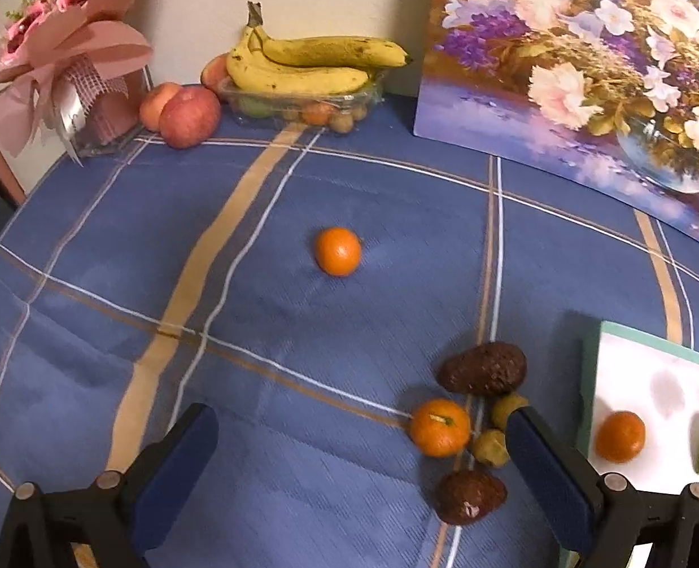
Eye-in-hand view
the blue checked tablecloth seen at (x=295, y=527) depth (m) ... 0.168
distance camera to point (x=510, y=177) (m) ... 0.324
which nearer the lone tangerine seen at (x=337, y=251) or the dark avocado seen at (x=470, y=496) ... dark avocado
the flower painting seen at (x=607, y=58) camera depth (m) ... 0.218
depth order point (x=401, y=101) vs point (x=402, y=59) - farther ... point (x=401, y=101)
